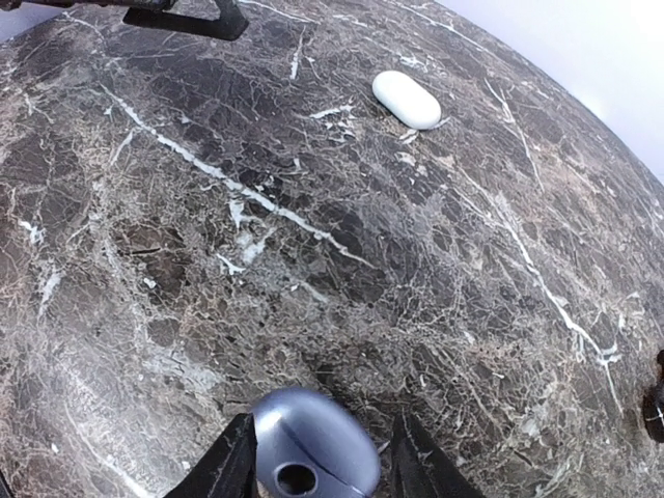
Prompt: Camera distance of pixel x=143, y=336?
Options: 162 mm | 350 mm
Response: 162 mm

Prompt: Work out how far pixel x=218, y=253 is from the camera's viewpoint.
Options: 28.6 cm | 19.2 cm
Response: 19.2 cm

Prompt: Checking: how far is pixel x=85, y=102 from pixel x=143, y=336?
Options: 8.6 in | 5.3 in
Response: 8.6 in

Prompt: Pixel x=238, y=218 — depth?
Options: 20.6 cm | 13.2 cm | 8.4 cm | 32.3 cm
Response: 20.6 cm

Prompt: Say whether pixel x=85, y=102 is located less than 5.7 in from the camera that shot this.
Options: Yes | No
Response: No

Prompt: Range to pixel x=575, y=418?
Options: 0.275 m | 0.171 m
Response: 0.171 m

